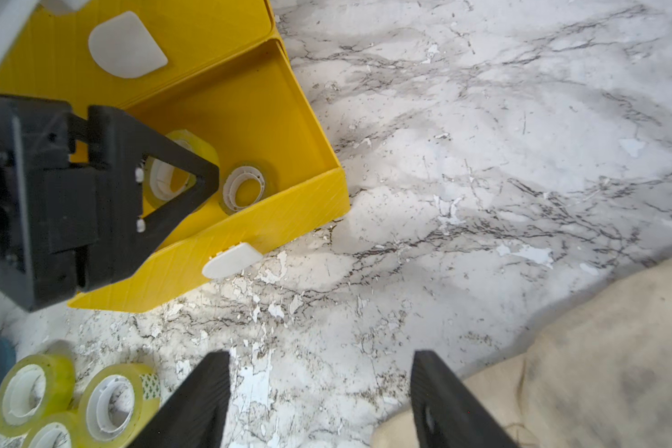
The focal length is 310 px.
Q: How far to the left or right of where the gripper is pointing is the rounded white tab handle?
A. right by 0.054 meters
B. left by 0.054 meters
A: B
Q: Along the gripper's pointing direction, would the crumpled beige cloth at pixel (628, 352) lie beyond a 0.02 meters advance?
A. Yes
B. No
A: A
Q: To get my fingers lined up with the crumpled beige cloth, which way and how far do I move sideways?
A. right by 0.172 meters
B. left by 0.172 meters
A: A
Q: Robot self-check: advance 0.076 meters in gripper direction; still short of the rounded white tab handle?
A. Yes
B. No
A: A
